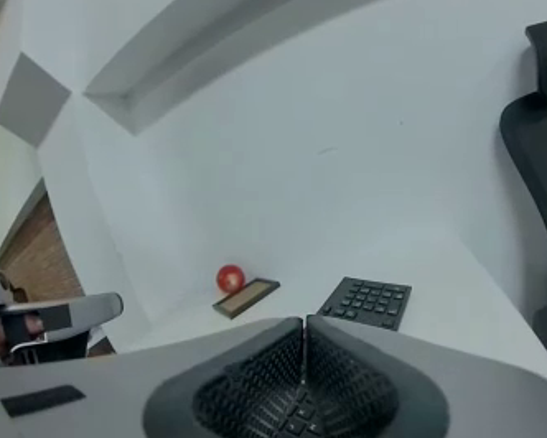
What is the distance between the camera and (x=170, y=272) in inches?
31.90

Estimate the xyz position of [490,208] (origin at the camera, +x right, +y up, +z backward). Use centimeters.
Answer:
(50.6, 1.4, -46.1)

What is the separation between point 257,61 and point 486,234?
72.4 cm

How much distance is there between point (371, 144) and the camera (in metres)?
0.527

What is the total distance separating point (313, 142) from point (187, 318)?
58.7 cm

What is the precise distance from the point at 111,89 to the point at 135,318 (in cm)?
74.3

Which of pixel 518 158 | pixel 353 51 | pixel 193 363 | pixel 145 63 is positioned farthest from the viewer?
pixel 145 63

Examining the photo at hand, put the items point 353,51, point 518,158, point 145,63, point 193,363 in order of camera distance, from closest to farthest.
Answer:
1. point 193,363
2. point 518,158
3. point 353,51
4. point 145,63

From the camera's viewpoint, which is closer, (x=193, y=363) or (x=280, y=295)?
(x=193, y=363)

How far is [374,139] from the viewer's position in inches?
20.52

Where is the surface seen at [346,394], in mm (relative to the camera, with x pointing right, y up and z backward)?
(25, -65, -80)

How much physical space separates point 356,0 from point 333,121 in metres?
0.307

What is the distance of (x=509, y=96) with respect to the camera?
1.225 feet

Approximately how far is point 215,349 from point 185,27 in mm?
760

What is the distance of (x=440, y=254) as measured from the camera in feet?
1.503

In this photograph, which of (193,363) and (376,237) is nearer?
(193,363)

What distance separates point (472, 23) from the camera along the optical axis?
0.357 meters

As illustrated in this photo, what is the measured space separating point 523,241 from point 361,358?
0.689 meters

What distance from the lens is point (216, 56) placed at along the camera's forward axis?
0.606 metres

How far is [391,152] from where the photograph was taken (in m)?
0.516

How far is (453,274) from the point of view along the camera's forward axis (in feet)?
1.250

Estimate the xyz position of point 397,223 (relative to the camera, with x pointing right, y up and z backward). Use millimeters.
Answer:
(297, -14, -554)

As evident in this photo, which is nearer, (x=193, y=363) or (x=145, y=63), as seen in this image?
(x=193, y=363)
